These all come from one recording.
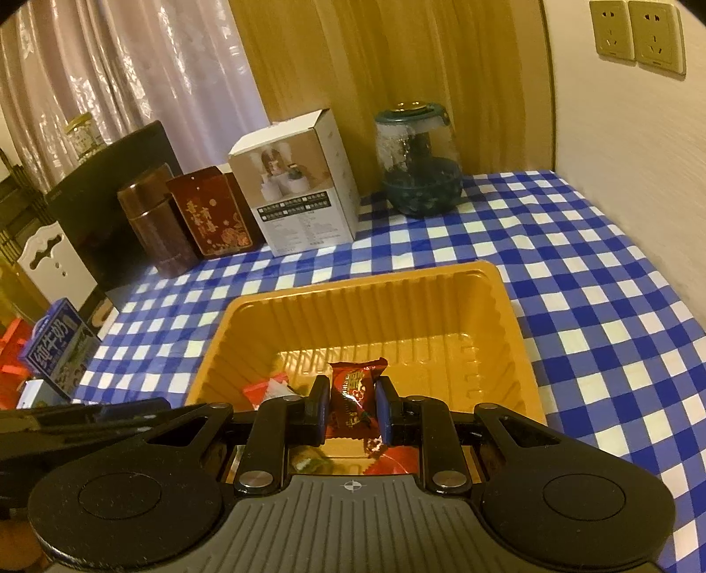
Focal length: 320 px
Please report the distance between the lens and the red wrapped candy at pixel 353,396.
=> 13.1 cm
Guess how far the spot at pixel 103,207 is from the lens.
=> 64.1 cm
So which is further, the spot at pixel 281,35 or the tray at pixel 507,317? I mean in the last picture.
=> the spot at pixel 281,35
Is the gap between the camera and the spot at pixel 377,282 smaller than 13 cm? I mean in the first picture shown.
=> no
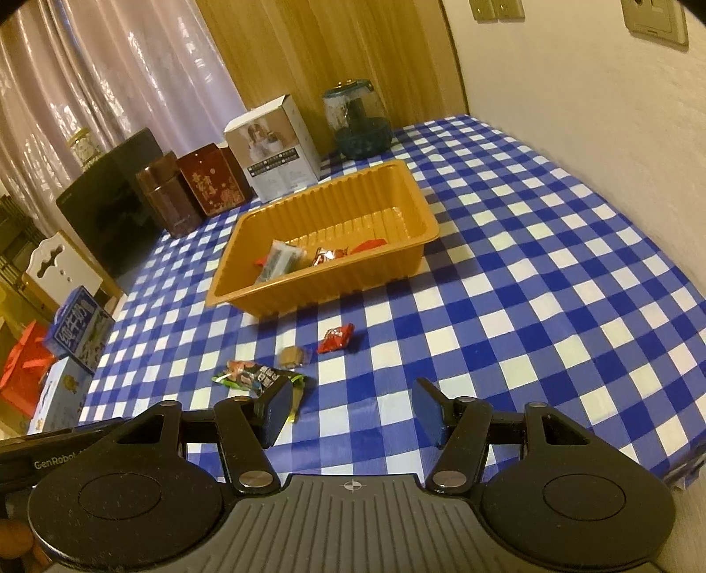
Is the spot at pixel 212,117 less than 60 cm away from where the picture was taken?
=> no
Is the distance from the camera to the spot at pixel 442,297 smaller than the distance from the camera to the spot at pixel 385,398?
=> no
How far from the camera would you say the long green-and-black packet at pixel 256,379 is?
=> 30.8 cm
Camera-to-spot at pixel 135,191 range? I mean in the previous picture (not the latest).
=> 44.5 cm
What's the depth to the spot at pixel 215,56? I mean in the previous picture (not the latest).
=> 98.7 cm
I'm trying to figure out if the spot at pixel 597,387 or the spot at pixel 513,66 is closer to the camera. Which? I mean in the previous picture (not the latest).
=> the spot at pixel 597,387
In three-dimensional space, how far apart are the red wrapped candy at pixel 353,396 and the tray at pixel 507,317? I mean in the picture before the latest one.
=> 15.7 cm
